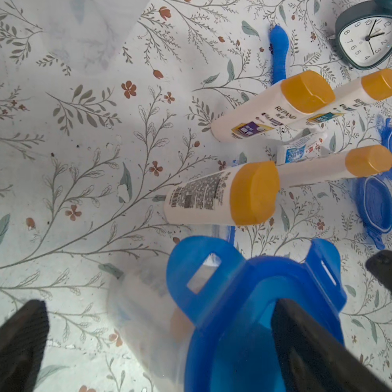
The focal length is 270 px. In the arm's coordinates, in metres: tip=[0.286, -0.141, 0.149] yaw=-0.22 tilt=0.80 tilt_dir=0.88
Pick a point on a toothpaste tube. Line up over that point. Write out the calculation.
Toothpaste tube: at (299, 147)
Where the gripper would land: (93, 263)
Error right in the picture ≈ 0.261 m
Error up in the picture ≈ 0.125 m
Picture right, in the arm's axes = (cos(yaw), sin(yaw)) = (cos(-0.22), sin(-0.22)) = (0.976, -0.218)
Picture up, in the arm's axes = (-sin(yaw), cos(yaw)) = (0.218, 0.976)
Move = error right · picture right + error up · picture up = 0.261 · (0.976, -0.218) + 0.125 · (0.218, 0.976) = (0.282, 0.065) m
New position = tip + move = (0.286, -0.141) + (0.282, 0.065) = (0.568, -0.076) m
Distance to move = √(0.282² + 0.065²) = 0.289 m
Lined up before the move (within 0.02 m)? 0.289 ≥ 0.02, so no
